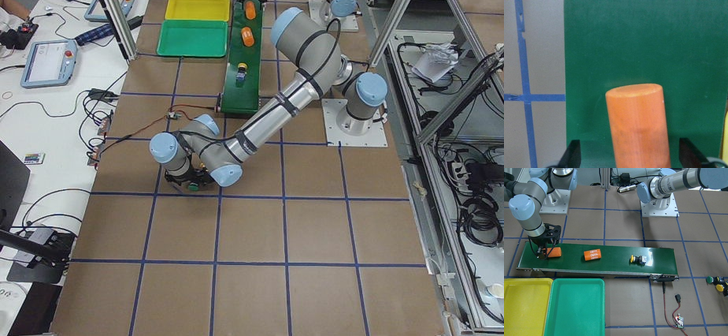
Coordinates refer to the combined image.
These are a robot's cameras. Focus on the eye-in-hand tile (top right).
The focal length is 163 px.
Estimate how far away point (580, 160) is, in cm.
14.6
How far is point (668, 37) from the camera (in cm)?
14.2
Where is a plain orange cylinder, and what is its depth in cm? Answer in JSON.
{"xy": [638, 122], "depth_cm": 12.4}
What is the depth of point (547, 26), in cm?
21.0
